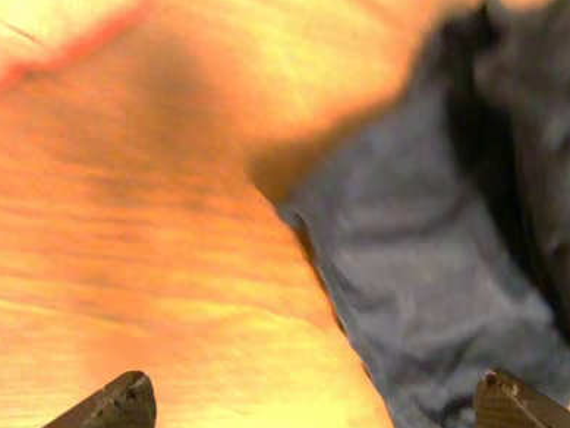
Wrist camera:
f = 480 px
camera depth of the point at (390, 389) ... 27.9 centimetres.
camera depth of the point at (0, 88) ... 26.5 centimetres.
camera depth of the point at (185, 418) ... 24.7 centimetres.
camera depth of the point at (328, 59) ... 33.1 centimetres.
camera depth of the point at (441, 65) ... 35.4 centimetres.
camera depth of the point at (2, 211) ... 24.9 centimetres.
